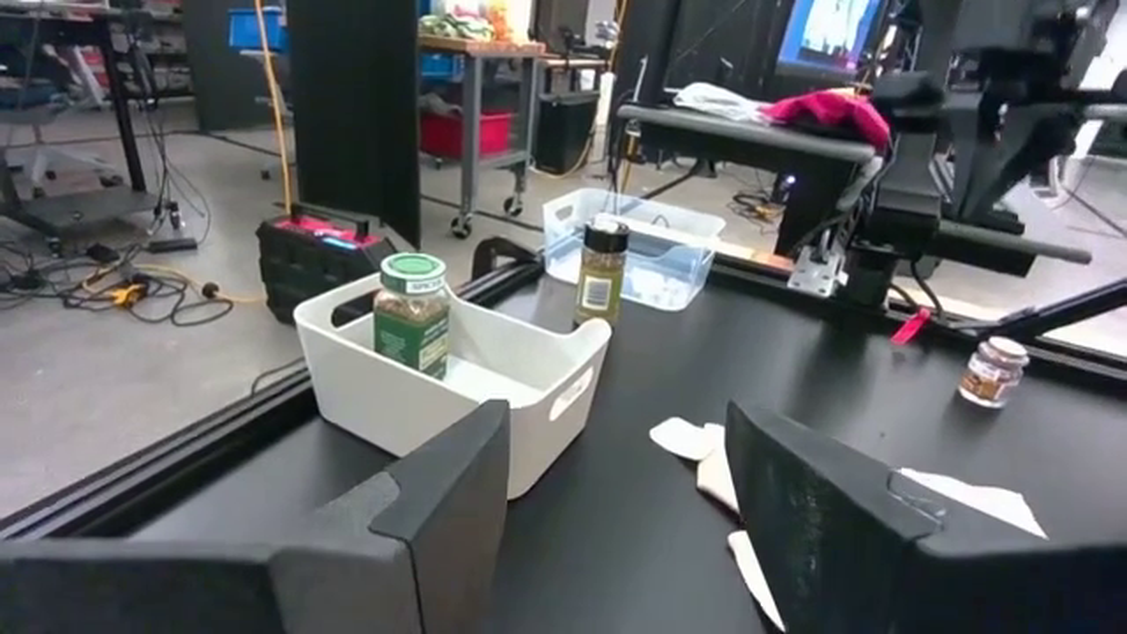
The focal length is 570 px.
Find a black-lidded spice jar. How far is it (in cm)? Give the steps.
Position in the image: (604, 231)
Endpoints: (581, 268), (623, 274)
Apparent size = √((623 - 581)² + (274 - 268)²) = 42 px
Real size ≈ 4.1 cm
Distance from the camera = focal length × real size / apparent size = 570 × 4.1 / 42 = 55.6 cm
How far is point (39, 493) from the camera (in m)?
1.35
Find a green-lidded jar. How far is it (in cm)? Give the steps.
Position in the image: (412, 298)
Endpoints: (373, 314), (447, 316)
Apparent size = √((447 - 373)² + (316 - 314)²) = 74 px
Real size ≈ 5.2 cm
Distance from the camera = focal length × real size / apparent size = 570 × 5.2 / 74 = 40.1 cm
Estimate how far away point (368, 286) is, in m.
0.44
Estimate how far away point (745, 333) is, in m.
0.61
